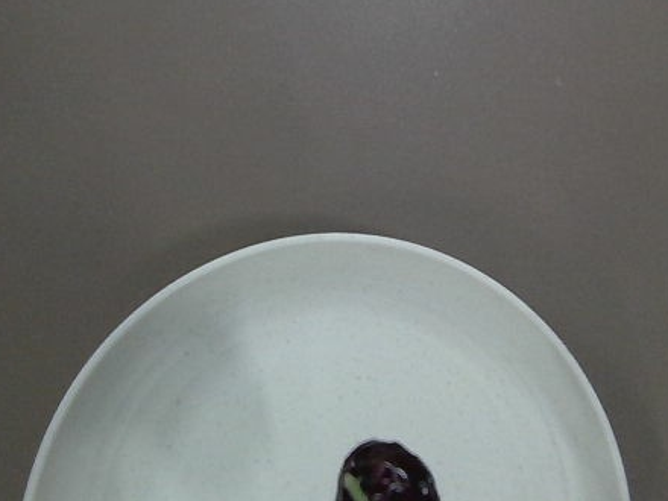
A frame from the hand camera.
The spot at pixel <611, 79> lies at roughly 29 cm from the camera.
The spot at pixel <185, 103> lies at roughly 28 cm from the camera.
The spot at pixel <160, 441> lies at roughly 25 cm from the camera.
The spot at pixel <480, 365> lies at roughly 26 cm from the camera.
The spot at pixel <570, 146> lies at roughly 29 cm from the camera.
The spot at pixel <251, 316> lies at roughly 25 cm from the camera.
